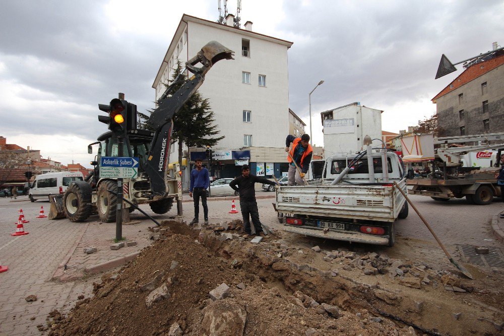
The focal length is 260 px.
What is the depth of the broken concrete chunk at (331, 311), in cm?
260.4
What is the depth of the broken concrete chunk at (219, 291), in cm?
269.3
